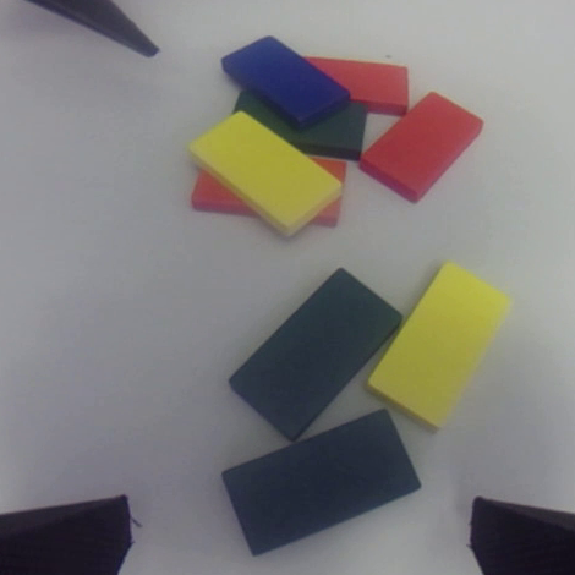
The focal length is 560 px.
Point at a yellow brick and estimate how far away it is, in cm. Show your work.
Pixel: (439, 341)
Opposite edges: (404, 322), (476, 366)
Size in the image = sqrt((476 - 404)^2 + (366 - 322)^2) = 84 px
True size ≈ 2.1 cm
Depth = focal length * true size / size in the image = 560 * 2.1 / 84 = 14.0 cm
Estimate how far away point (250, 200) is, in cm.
14.5
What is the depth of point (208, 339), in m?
0.143
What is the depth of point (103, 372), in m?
0.140
